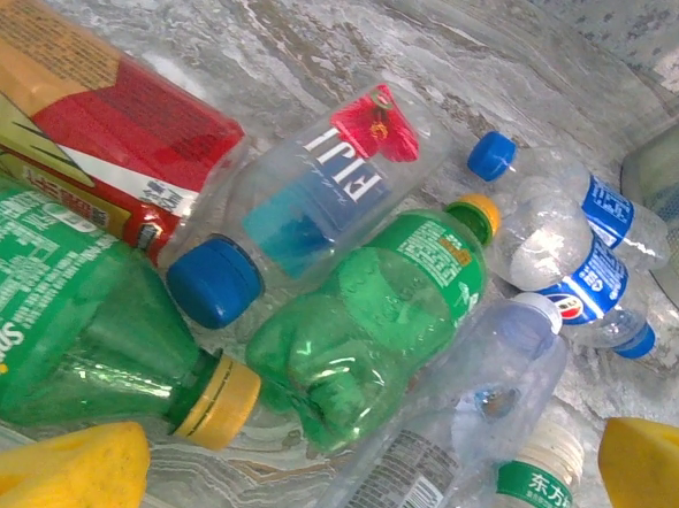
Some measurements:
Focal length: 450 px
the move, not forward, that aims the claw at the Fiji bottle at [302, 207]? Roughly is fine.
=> 0.03 m to the left, 0.02 m up
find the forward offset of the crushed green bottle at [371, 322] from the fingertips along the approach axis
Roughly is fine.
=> about 0.08 m
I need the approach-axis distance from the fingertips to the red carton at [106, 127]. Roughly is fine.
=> about 0.08 m
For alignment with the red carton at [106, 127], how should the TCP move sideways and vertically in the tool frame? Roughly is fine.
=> 0.08 m to the left, 0.05 m up
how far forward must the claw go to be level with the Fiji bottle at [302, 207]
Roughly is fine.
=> about 0.10 m
